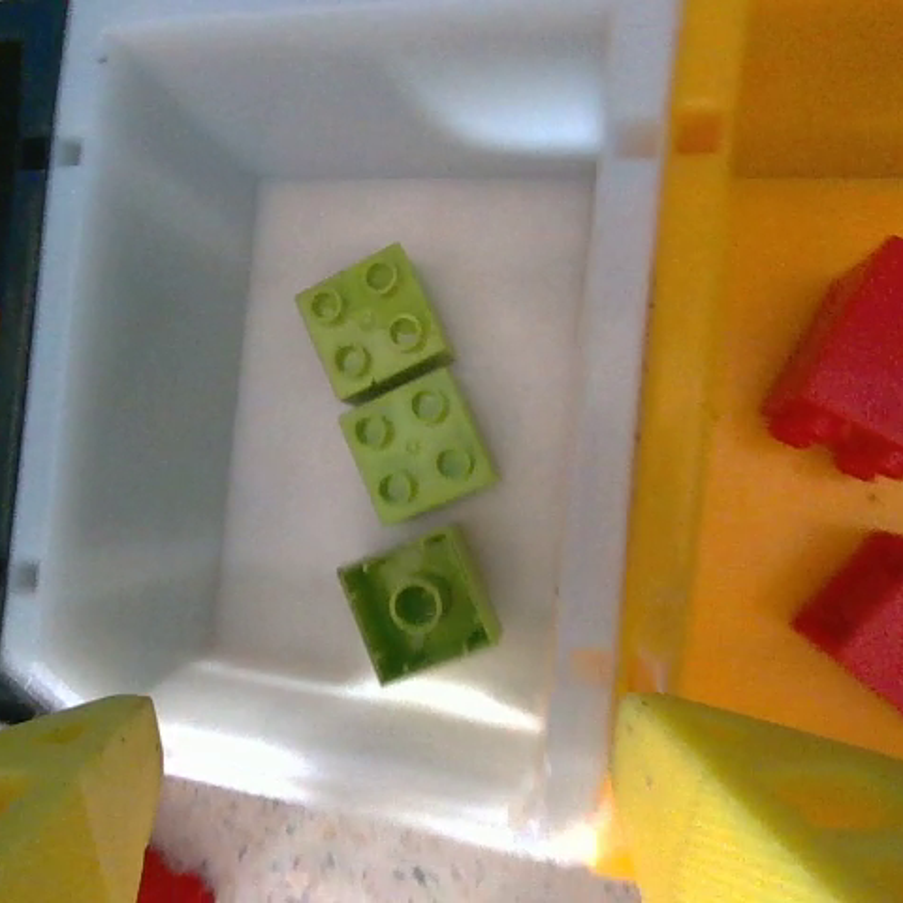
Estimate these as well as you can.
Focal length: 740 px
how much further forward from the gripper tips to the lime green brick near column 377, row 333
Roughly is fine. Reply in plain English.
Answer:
Approx. 0.12m.
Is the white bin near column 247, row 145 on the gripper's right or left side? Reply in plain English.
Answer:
Confirmed: left.
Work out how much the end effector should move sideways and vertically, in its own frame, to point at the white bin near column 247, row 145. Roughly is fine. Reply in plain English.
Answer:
Move 0.04m left and 0.06m up.
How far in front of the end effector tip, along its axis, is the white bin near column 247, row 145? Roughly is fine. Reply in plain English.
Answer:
0.15m in the pointing direction.
